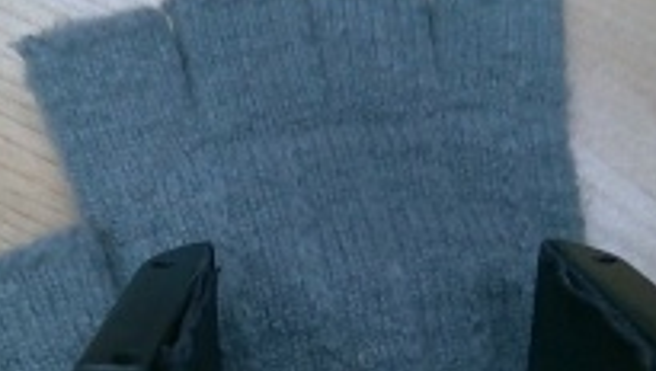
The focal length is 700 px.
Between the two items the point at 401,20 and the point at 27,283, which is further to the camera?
the point at 401,20

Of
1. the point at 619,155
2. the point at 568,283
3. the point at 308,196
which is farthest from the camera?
the point at 619,155

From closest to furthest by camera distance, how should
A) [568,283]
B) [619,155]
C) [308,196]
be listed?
[568,283]
[308,196]
[619,155]

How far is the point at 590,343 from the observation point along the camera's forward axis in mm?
80

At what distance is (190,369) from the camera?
3.09 inches

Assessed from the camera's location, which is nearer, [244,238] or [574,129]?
[244,238]

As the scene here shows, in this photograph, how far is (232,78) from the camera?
0.372 feet

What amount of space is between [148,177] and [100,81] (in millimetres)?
26

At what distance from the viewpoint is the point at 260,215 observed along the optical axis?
10.5cm

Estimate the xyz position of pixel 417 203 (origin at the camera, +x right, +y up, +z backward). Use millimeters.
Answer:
(14, -3, -108)

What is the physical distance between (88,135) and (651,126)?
102 mm

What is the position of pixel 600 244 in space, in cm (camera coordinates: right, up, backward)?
(4.9, -1.1, -12.6)

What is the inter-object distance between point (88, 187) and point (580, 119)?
0.09 meters

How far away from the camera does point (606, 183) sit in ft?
0.42

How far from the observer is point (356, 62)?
0.383 ft

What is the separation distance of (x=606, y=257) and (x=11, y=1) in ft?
0.38

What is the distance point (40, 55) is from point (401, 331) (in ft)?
0.28

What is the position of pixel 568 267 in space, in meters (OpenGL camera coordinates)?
(0.030, -0.010, -0.087)

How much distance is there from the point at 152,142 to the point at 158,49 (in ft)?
0.06

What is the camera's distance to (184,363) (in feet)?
0.25

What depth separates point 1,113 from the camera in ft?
0.42

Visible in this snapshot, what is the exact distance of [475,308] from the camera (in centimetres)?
10.2
